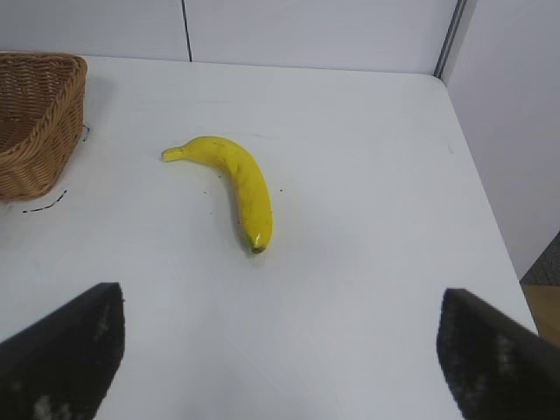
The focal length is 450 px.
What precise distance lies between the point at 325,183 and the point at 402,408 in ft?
0.832

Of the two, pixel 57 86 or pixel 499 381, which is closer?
pixel 499 381

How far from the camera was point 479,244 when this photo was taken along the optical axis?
1.478 ft

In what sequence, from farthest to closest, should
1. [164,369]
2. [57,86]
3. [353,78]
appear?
[353,78]
[57,86]
[164,369]

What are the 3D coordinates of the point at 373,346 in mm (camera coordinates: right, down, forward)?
(74, 120, 372)

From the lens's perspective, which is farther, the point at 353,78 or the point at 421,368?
the point at 353,78

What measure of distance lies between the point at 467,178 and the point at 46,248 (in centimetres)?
45.8

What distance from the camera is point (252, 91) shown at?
66.3 centimetres

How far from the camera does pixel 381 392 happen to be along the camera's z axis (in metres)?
0.345

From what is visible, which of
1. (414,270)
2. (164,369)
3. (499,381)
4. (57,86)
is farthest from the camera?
(57,86)

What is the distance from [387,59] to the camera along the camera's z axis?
0.706 meters

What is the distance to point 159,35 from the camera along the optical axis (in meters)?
0.709

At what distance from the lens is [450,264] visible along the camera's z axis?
43.2cm

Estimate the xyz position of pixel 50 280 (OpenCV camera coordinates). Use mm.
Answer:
(-214, 74, 417)

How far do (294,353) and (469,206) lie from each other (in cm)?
25.9

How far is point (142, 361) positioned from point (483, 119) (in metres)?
0.622

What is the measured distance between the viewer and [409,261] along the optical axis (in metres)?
0.436

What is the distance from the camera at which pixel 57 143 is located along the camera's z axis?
0.504 metres

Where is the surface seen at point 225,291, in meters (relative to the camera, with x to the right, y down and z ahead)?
(-0.052, 0.083, 0.409)

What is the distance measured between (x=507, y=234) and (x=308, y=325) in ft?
2.221

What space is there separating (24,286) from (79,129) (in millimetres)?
218

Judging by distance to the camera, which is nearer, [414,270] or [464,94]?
[414,270]

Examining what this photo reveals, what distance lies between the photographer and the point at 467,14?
623 millimetres
